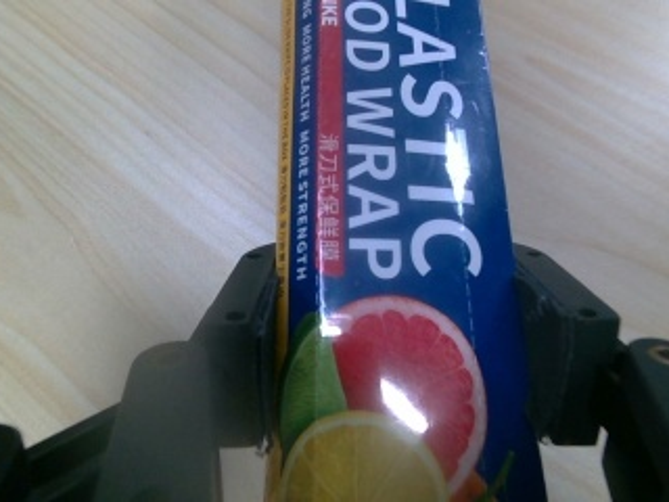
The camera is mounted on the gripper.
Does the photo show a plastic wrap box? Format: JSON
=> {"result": true}
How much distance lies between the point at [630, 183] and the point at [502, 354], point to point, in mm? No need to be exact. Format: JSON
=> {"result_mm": 118}
